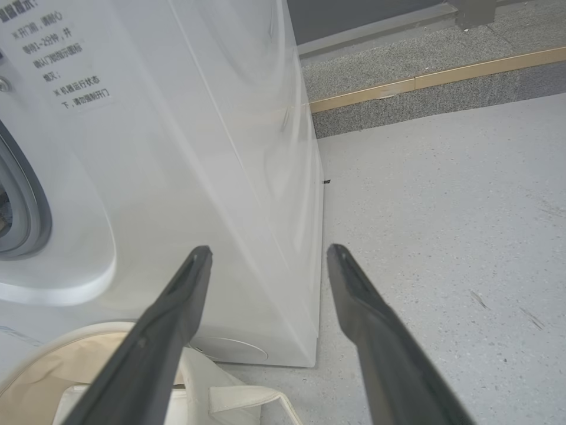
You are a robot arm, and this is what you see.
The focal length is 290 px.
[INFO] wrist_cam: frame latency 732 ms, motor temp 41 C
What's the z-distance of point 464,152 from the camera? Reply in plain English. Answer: About 69.5 centimetres.
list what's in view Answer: A white front-loading washing machine, a cream basket or bag, two dark gripper fingers, a pale speckled floor and a stone step with a strip along its edge.
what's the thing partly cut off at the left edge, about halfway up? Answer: the machine's round door
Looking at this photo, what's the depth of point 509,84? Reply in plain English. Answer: Around 73.8 centimetres.
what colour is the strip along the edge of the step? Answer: The strip is a gold or tan colour.
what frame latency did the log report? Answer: 732 ms
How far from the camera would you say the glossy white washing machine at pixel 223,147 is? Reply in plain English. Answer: About 19.3 centimetres.
